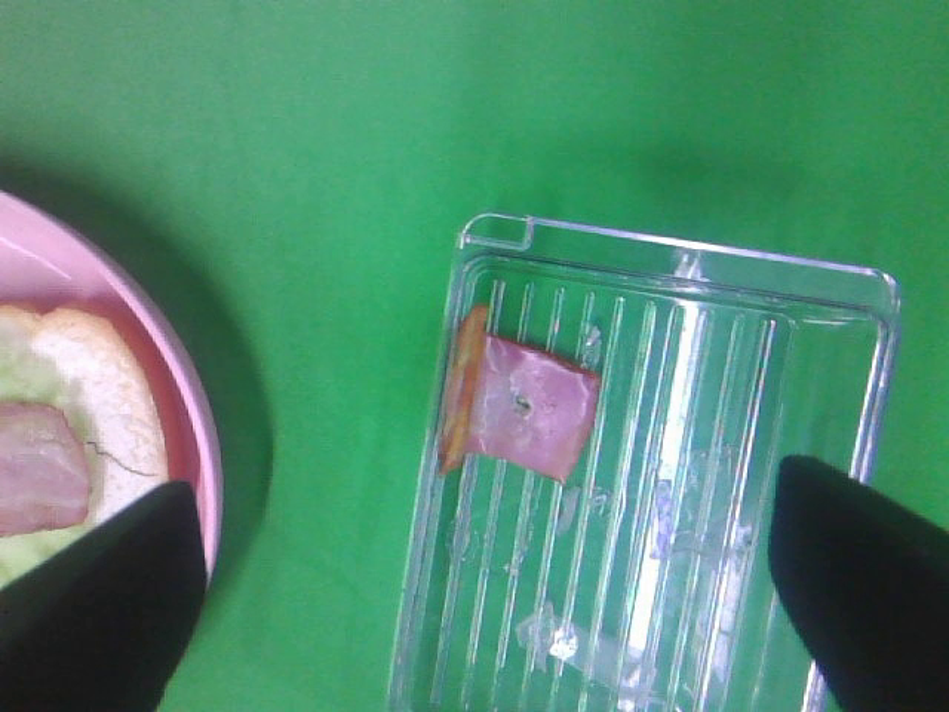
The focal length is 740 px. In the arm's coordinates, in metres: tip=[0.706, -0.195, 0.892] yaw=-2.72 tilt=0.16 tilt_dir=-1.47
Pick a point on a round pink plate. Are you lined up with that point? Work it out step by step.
Round pink plate: pixel (51, 267)
Going straight down, the gripper lands at: (443, 332)
Offset right in the image ≈ -0.128 m
Offset up in the image ≈ 0.022 m
Image right, in the arm's axes = (cos(yaw), sin(yaw)) = (cos(-2.72), sin(-2.72)) = (-0.912, -0.409)
Image up, in the arm's axes = (-sin(yaw), cos(yaw)) = (0.409, -0.912)
Move = offset right × image right + offset up × image up = -0.128 × (-0.912, -0.409) + 0.022 × (0.409, -0.912) = (0.126, 0.032) m
Target = tip + move = (0.706, -0.195) + (0.126, 0.032) = (0.832, -0.163) m
Length of the move = √(0.126² + 0.032²) = 0.130 m
Lined up (within 0.02 m)? 0.130 ≥ 0.02, so no
